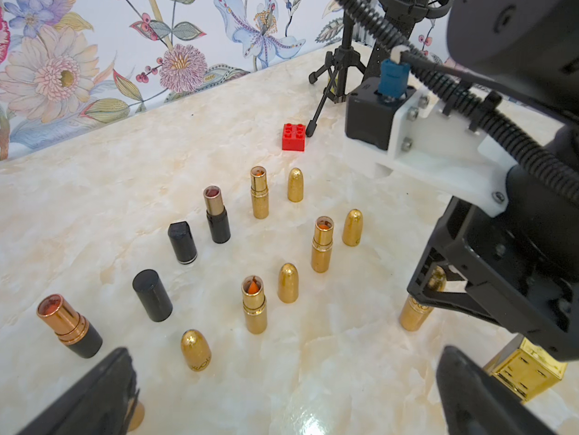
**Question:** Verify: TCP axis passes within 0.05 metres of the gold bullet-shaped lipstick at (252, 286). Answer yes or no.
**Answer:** no

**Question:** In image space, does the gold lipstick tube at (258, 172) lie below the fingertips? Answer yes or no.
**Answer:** no

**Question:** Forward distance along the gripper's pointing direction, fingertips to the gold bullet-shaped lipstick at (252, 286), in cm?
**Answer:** 11.9 centimetres

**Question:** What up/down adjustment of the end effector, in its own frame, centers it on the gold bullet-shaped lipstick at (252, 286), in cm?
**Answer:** down: 8.2 centimetres

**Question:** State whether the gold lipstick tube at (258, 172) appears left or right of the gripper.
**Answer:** left

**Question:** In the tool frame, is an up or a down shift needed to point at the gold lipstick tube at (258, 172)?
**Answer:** down

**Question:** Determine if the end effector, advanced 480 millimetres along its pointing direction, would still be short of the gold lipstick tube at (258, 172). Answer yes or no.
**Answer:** no

